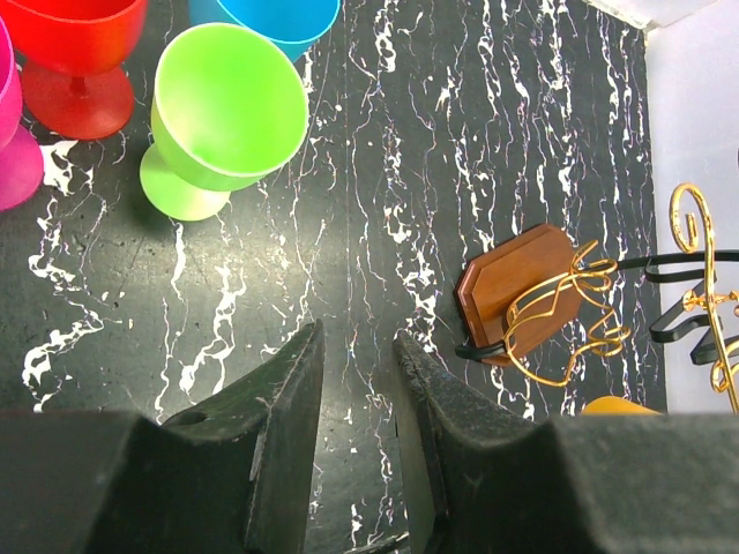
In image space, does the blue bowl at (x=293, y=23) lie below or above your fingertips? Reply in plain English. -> In the photo, the blue bowl at (x=293, y=23) is above the fingertips.
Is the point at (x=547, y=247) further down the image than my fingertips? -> No.
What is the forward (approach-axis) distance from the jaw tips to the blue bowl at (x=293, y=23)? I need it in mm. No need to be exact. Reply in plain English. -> That'd be 250 millimeters.
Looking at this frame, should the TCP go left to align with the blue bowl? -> yes
